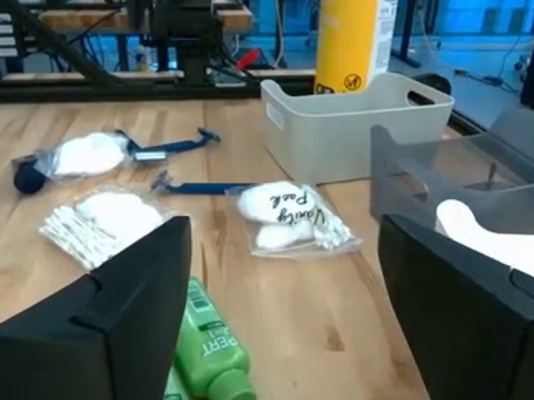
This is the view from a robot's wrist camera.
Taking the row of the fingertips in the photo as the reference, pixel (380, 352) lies below it.
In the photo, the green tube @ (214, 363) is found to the left of the gripper.
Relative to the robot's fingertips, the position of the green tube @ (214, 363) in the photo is lower.
